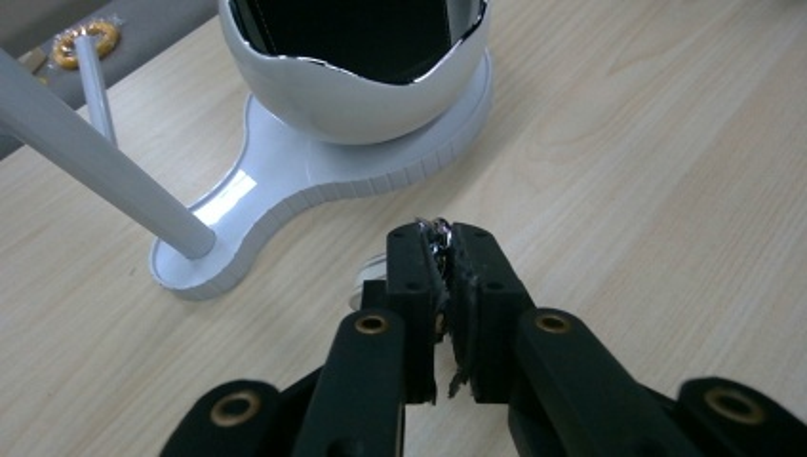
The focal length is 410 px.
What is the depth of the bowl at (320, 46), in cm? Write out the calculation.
Real span ≈ 10.7 cm
Edge pixels: (240, 72), (472, 72)
Span in pixels = 472 − 240 = 232 px
Depth = focal length × real span ÷ span in pixels = 410 × 10.7 ÷ 232 = 18.9 cm
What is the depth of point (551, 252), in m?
0.197
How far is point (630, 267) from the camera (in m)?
0.186
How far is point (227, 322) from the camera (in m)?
0.216
